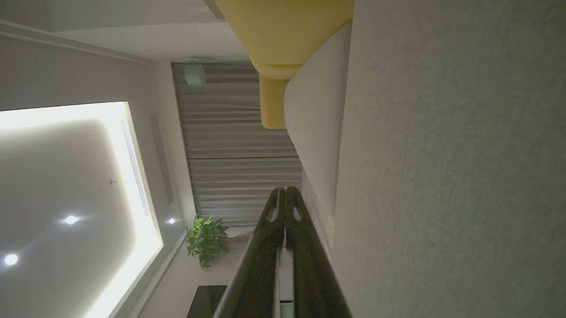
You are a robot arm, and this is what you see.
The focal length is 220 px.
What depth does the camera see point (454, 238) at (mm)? Looks like 146 mm.
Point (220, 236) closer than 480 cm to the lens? yes
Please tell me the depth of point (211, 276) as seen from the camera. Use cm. Close to 322.8 cm.
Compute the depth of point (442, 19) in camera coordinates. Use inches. It's roughly 5.9 in from the lens.
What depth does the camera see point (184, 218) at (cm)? 425.5 cm, roughly.
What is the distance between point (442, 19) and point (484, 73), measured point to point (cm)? Looks like 6.0 cm.
